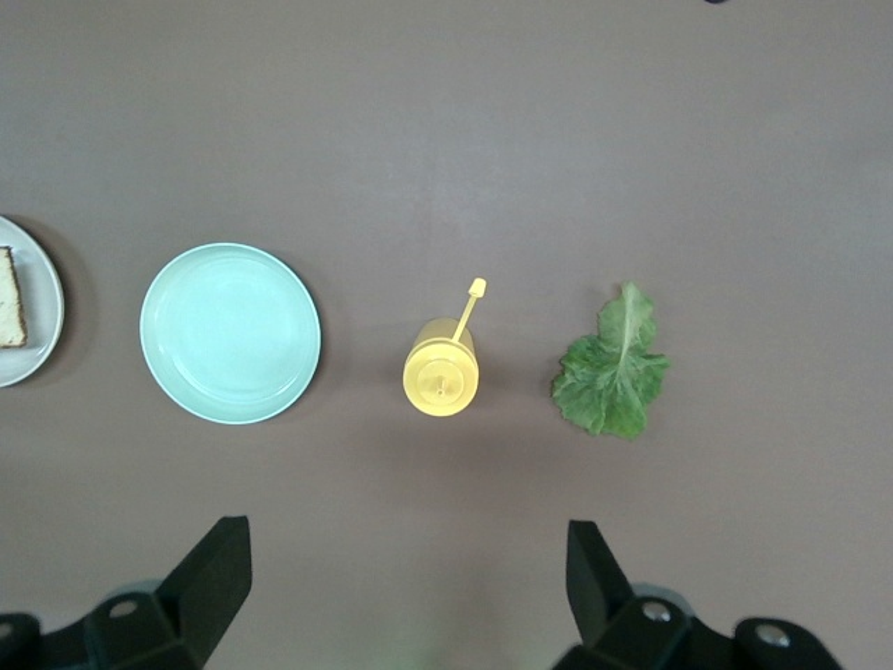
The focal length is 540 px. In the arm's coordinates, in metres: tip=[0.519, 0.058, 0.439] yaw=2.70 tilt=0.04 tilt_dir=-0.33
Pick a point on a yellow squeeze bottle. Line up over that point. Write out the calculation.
Yellow squeeze bottle: at (441, 363)
Spot straight below the gripper: (446, 371)
Gap right in the picture ≈ -0.003 m
Gap up in the picture ≈ 0.006 m
Picture right, in the arm's axes = (cos(yaw), sin(yaw)) = (cos(2.70), sin(2.70)) = (-0.904, 0.427)
Picture up, in the arm's axes = (-sin(yaw), cos(yaw)) = (-0.427, -0.904)
Move = gap right × picture right + gap up × picture up = -0.003 × (-0.904, 0.427) + 0.006 × (-0.427, -0.904) = (0.000, -0.007) m
Goal = tip + move = (0.519, 0.058) + (0.000, -0.007) = (0.519, 0.051) m
Distance to move = √(0.000² + (-0.007)²) = 0.007 m
Lined up to begin with (within 0.02 m)? 0.007 < 0.02, so yes
